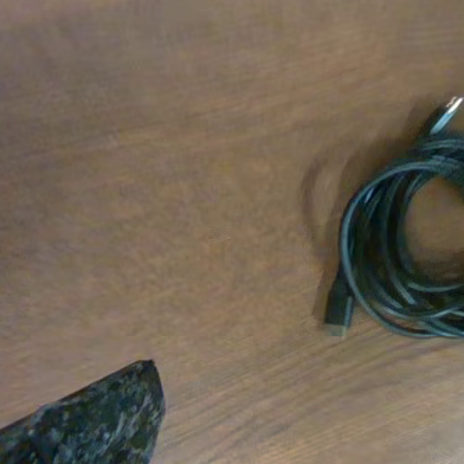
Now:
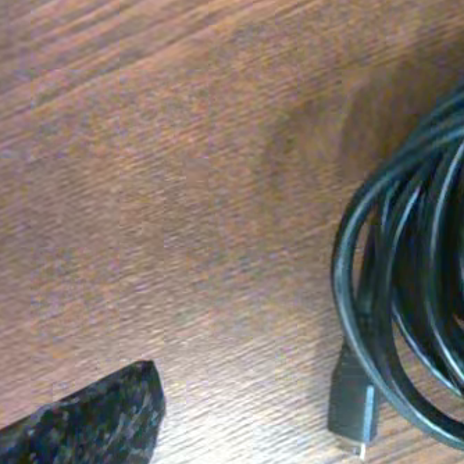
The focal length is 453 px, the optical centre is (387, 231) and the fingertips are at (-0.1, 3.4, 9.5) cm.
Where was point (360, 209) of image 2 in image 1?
[353, 207]
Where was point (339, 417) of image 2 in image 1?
[332, 315]
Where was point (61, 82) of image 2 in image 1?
[208, 138]
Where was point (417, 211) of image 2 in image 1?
[378, 207]
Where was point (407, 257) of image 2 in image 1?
[373, 231]
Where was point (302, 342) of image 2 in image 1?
[312, 279]
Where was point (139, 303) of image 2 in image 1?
[224, 253]
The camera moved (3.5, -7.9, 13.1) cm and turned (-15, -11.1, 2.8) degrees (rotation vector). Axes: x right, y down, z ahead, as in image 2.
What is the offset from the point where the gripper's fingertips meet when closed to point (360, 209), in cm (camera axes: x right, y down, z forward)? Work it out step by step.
Same point in image 1: (353, 207)
Lens distortion: small
Corrected for the turn = (353, 207) rotated by (15, 11.1, -2.8) degrees = (438, 82)
Shift in y = 82 − 209 = -127 px
Pixels from centre = 82 − 231 = -149 px
Depth = (focal length × move down − pixels from centre × move ahead) ÷ shift = (453 × (-7.9) − (-149) × 13.1) ÷ (-127) = (-3578.7 − (-1951.9)) ÷ (-127) = -1626.8 ÷ (-127) = 12.8 cm
Right of the camera = (x − centre x) × depth ÷ focal length = (360 − 387) × 12.8 ÷ 453 = -0.8 cm
Down from the camera = (y − centre y) × depth ÷ focal length = (209 − 231) × 12.8 ÷ 453 = -0.6 cm
Offset = (right, down, depth) − fingertips = (-0.8, -0.6, 12.8) − (-0.1, 3.4, 9.5) = (-0.7, -4.0, 3.3) cm
Between the fingers? no
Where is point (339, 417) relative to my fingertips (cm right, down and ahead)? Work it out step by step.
Same point in image 1: (332, 315)
Lens distortion: small
Corrected for the turn = (332, 315) rotated by (15, 11.1, -2.8) degrees = (422, 195)
Shift in y = 195 − 417 = -222 px
Pixels from centre = 195 − 231 = -36 px
Depth = (focal length × move down − pixels from centre × move ahead) ÷ shift = (453 × (-7.9) − (-36) × 13.1) ÷ (-222) = (-3578.7 − (-471.6)) ÷ (-222) = -3107.1 ÷ (-222) = 14.0 cm
Right of the camera = (x − centre x) × depth ÷ focal length = (339 − 387) × 14.0 ÷ 453 = -1.5 cm
Down from the camera = (y − centre y) × depth ÷ focal length = (417 − 231) × 14.0 ÷ 453 = 5.7 cm
Offset = (right, down, depth) − fingertips = (-1.5, 5.7, 14.0) − (-0.1, 3.4, 9.5) = (-1.4, 2.3, 4.5) cm
Between the fingers? no
